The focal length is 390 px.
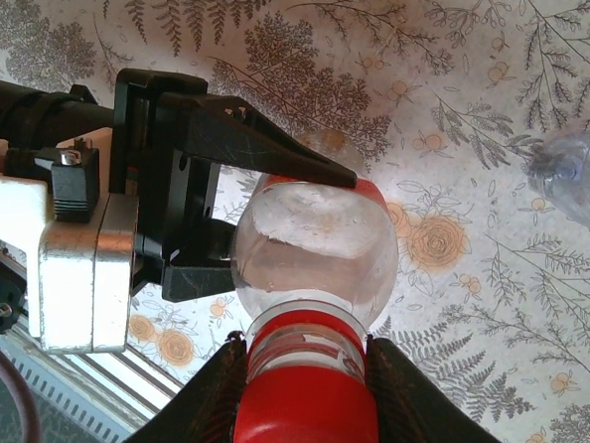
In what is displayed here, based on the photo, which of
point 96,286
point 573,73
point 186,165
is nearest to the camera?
point 96,286

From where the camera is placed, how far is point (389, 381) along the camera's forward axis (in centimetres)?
7.0

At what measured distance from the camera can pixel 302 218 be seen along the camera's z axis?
0.476 ft

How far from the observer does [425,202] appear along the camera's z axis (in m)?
0.299

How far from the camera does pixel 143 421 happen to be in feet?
1.333

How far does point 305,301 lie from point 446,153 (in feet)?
0.731

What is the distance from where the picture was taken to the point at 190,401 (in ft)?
0.206

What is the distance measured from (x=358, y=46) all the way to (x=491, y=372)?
282 millimetres

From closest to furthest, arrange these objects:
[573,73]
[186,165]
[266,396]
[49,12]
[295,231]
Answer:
[266,396] → [295,231] → [186,165] → [573,73] → [49,12]

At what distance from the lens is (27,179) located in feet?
0.374

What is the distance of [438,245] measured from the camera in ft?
0.995

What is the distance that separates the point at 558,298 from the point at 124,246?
0.311m

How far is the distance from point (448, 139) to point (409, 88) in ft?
0.155

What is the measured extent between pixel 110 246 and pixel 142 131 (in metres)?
0.062

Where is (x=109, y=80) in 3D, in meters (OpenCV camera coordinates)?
(-0.162, -0.123, 0.339)

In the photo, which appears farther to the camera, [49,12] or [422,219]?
[49,12]

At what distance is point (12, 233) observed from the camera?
117mm

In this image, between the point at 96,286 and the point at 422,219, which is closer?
the point at 96,286

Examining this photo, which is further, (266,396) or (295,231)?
(295,231)

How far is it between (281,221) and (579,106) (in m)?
0.246

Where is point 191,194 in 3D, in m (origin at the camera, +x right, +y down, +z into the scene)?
(-0.050, -0.013, 0.188)

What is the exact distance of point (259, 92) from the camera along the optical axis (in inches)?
12.26

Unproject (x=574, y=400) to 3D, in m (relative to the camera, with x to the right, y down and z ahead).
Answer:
(0.225, 0.144, 0.303)
